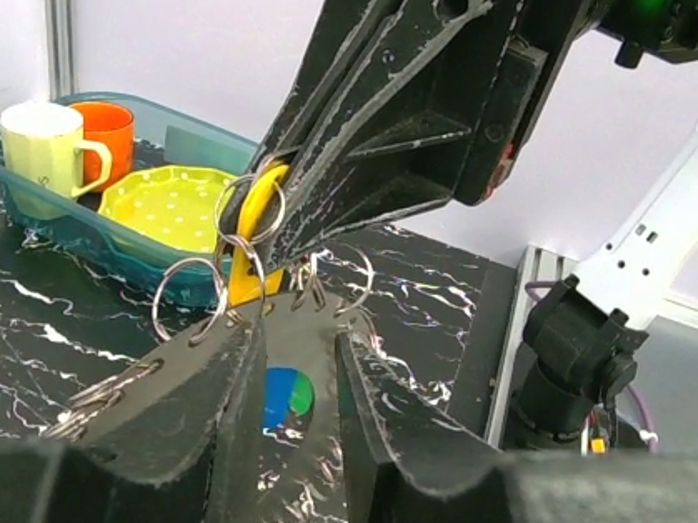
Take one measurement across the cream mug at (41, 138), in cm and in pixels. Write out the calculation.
Actual size ≈ 12.0 cm
Endpoints: (1, 118), (109, 174)
Size in pixels = √((109 - 1)² + (174 - 118)²) = 122 px
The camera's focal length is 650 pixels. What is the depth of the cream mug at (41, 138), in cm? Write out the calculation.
Distance from the camera = focal length × actual size / size in pixels = 650 × 12.0 / 122 = 63.9 cm
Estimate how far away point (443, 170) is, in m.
0.203
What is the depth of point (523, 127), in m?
0.196
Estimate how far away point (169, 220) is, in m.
0.732
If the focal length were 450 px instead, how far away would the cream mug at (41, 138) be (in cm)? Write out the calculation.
Distance from the camera = focal length × actual size / size in pixels = 450 × 12.0 / 122 = 44.3 cm
